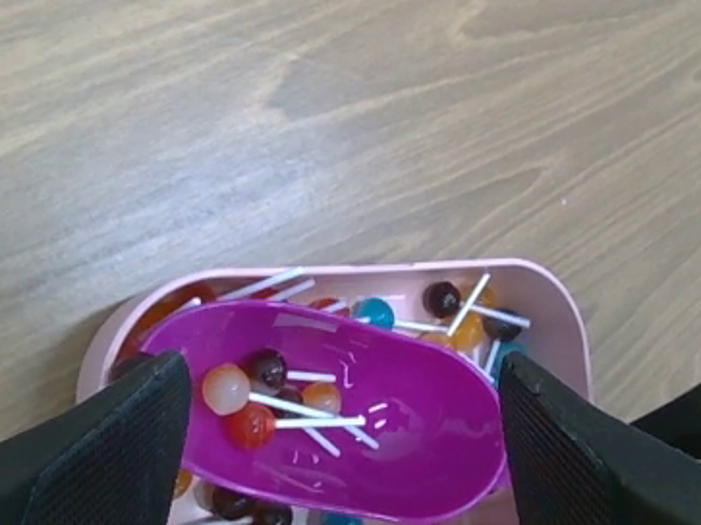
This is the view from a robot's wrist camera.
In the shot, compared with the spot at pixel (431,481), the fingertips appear higher.
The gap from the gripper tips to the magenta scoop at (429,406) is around 10.9 cm.
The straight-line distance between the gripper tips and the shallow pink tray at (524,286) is 17.2 cm.
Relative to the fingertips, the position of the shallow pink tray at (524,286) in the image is higher.
